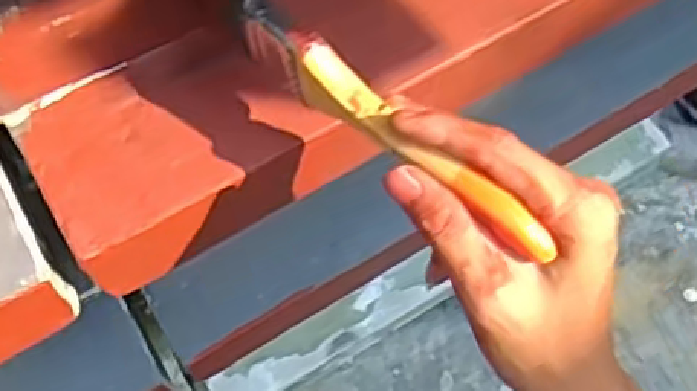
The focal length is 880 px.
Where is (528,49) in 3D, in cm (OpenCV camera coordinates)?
(10.0, -8.1, 48.2)

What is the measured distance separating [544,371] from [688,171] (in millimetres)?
1342

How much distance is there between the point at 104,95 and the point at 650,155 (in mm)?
776

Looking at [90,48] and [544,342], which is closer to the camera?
[544,342]

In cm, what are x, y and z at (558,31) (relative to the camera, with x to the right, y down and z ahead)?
(11.9, -9.3, 48.9)

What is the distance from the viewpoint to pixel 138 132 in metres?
0.446

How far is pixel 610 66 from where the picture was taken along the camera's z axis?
0.764 metres

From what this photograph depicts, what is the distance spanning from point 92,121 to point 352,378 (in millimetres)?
1063

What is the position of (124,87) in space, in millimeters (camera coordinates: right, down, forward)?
(-114, -55, 454)

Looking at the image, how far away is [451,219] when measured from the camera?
355mm

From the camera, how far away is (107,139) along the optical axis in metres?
0.444

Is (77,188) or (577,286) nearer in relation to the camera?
(577,286)

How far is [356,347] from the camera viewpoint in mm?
968

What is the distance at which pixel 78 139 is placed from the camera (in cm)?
44.4

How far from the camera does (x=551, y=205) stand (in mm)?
342

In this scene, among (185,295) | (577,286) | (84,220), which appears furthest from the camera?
(185,295)

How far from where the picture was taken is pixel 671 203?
61.63 inches

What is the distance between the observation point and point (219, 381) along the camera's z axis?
95.7 centimetres

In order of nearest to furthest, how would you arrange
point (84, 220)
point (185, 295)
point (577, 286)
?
point (577, 286) < point (84, 220) < point (185, 295)

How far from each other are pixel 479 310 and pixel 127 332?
1.368 feet

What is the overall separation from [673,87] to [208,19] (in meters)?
0.520

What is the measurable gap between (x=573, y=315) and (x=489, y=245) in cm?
4.3
